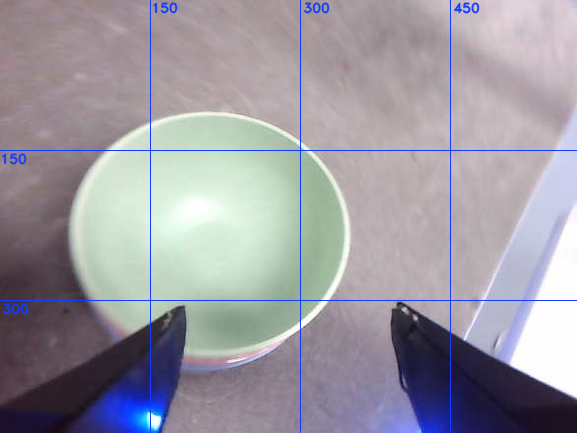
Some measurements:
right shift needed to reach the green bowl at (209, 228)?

Nope

